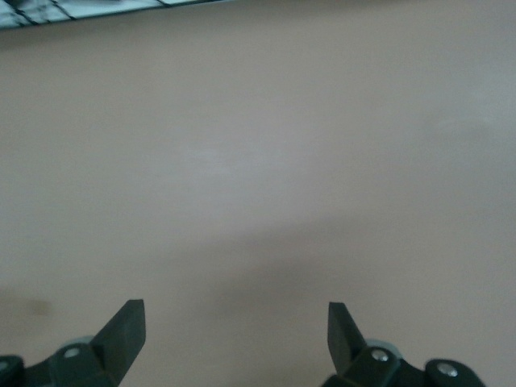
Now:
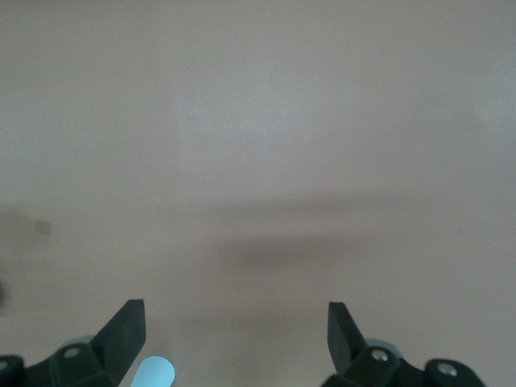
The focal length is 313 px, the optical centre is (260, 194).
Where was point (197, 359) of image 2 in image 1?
out of view
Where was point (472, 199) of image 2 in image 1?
[496, 203]
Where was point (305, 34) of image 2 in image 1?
[307, 64]
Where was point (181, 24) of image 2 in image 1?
[180, 67]
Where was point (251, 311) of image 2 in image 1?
[294, 364]
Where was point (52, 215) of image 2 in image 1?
[52, 291]
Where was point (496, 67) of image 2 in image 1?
[490, 75]
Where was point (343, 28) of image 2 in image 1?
[343, 55]
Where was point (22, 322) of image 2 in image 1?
out of view
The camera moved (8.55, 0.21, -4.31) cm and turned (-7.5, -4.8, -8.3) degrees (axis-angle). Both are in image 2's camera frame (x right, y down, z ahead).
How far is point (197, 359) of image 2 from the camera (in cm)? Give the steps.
Same point in image 1: out of view, so can't triangulate
Depth by eye ≈ 62.5 cm
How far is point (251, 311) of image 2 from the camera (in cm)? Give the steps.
Same point in image 1: (294, 364)
Lens distortion: small
With the camera's turn undone = (294, 364) rotated by (7.5, 4.8, 8.3) degrees = (297, 320)
Shift in x = 297 - 251 = 46 px
Pixels from centre = 297 - 260 = 37 px
Depth = (focal length × move right - pixels from centre × move ahead) / shift = (313 × 8.55 - 37 × (-4.31)) / 46 = (2676.15 - (-159.47)) / 46 = 2835.62 / 46 = 61.6 cm
